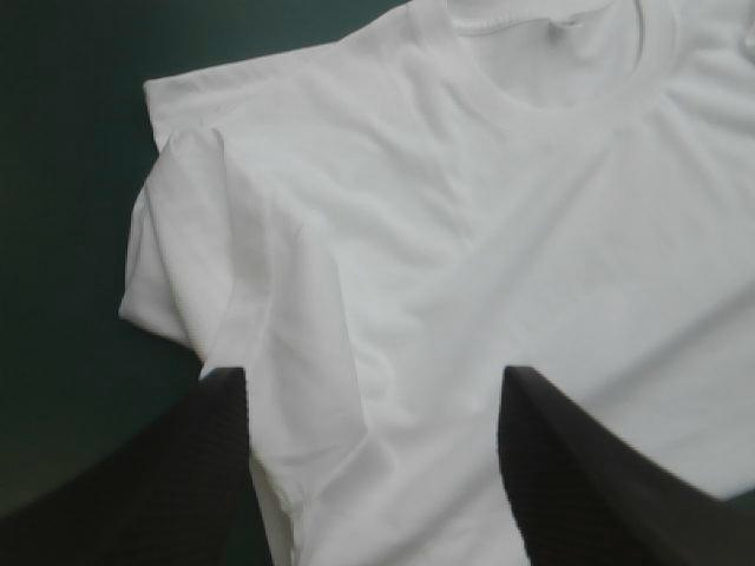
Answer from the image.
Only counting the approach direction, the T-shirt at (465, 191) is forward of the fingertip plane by 23.7 cm.
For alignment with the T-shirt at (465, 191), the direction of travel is right.
